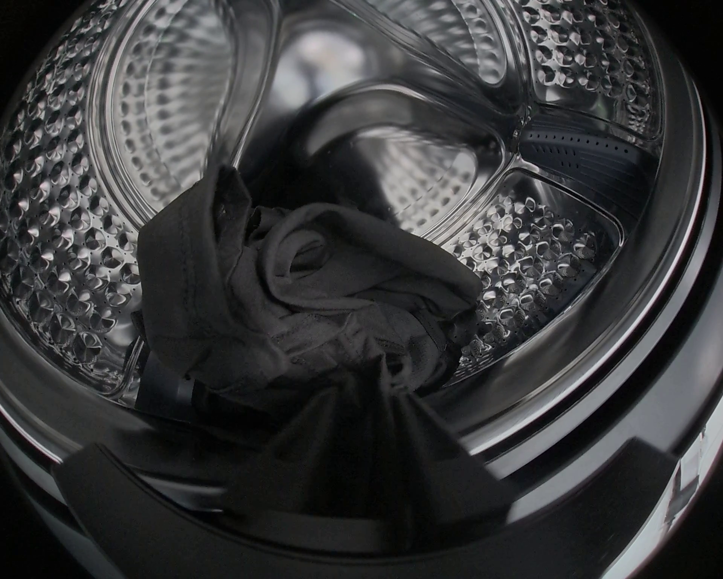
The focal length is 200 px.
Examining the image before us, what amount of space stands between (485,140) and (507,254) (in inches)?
5.83

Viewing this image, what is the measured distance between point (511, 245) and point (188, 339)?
29.7cm

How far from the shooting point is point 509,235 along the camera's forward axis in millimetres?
200

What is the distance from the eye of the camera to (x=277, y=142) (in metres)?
0.132

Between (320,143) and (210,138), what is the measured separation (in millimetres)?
98

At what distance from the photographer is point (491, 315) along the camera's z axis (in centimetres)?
20.0

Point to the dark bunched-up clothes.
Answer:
[302,302]

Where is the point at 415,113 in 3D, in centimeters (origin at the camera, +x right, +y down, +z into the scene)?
(5.2, -16.8, 14.3)

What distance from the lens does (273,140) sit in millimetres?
128

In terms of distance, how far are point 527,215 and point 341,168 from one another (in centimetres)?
22.5

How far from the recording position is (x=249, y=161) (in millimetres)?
134

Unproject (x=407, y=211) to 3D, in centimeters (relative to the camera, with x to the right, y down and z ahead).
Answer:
(6.3, -10.4, 24.7)

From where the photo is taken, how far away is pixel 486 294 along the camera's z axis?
0.688ft

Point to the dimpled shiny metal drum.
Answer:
(61, 225)

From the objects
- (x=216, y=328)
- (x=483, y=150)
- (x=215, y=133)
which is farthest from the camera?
(x=483, y=150)

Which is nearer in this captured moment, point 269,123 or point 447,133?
point 269,123

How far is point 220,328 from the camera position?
0.071 m

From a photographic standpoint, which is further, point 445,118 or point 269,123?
point 445,118

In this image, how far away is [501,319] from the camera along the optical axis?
191mm
